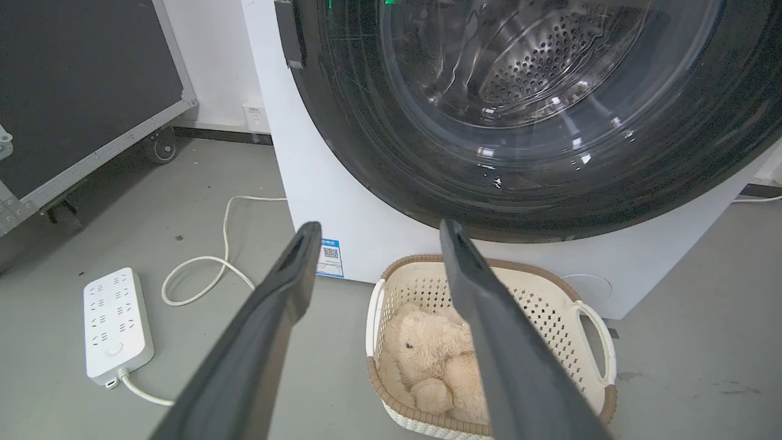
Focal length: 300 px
[request] how wide the power strip at x=118, y=340 is (centimetres)?
[reply] Just about 11.1 cm.
[request] Range to the power strip at x=118, y=340 (centimetres)?
[reply] About 51.0 cm from the camera.
